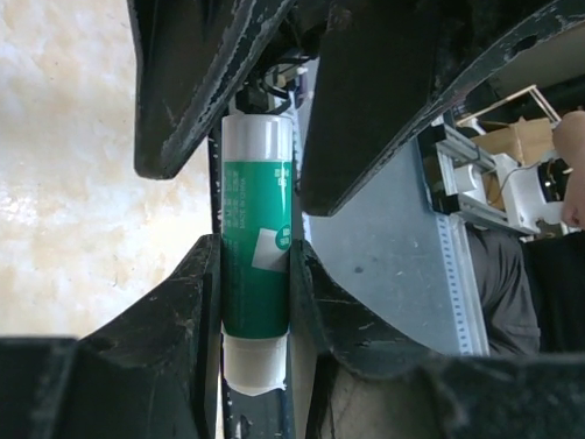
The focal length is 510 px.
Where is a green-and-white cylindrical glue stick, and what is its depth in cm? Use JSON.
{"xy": [258, 135], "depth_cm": 13.2}
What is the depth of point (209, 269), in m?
0.115
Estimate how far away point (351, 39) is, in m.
0.169
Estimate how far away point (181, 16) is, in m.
0.114
